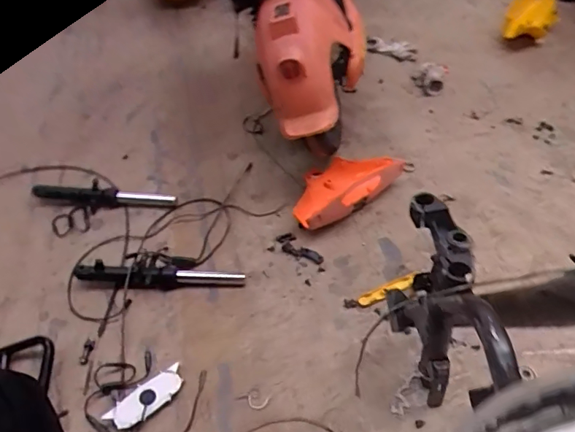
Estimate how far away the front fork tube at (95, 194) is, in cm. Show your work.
Edges: (31, 187), (176, 204)
Physical span ~ 36.0 cm
Apparent span = sqrt((176 - 31)**2 + (204 - 187)**2) = 146 px
Focal length ~ 480 px
Distance from the camera = focal length * physical span / apparent span = 480 * 36.0 / 146 = 118.4 cm
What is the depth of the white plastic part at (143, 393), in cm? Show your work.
Edges: (103, 420), (179, 362)
Physical span ~ 17.0 cm
Apparent span = sqrt((179 - 103)**2 + (420 - 362)**2) = 96 px
Distance from the camera = focal length * physical span / apparent span = 480 * 17.0 / 96 = 85.0 cm
